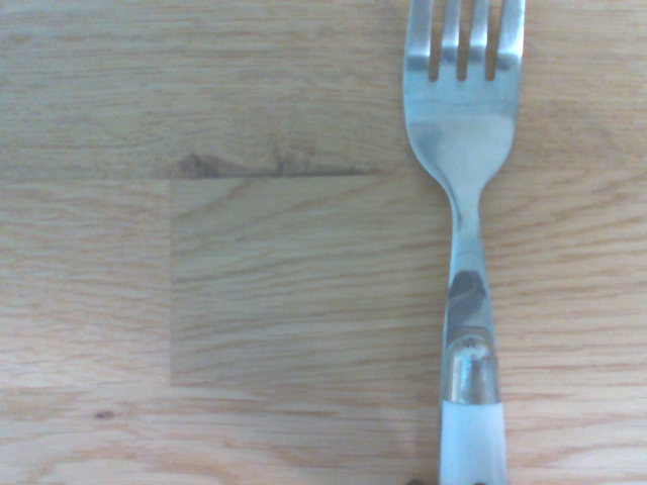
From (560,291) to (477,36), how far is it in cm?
6.4

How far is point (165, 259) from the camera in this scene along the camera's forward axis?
152 millimetres

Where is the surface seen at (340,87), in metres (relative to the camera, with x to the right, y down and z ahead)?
(0.004, -0.039, 0.152)

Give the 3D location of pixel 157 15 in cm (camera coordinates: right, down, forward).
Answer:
(-4.1, -5.7, 15.4)

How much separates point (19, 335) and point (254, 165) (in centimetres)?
7.1

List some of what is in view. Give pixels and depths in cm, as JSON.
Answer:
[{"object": "fork", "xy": [463, 151], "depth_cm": 14.3}]

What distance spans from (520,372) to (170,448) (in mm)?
86

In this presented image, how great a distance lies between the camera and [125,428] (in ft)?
0.49

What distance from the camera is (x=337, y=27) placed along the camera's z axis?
6.00 inches

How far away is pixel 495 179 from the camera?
14.9cm

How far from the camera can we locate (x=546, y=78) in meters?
0.15

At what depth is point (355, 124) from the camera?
15.1 centimetres

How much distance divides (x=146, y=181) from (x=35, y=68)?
4.0cm

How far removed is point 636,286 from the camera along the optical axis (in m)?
0.15

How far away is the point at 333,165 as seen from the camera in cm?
15.1
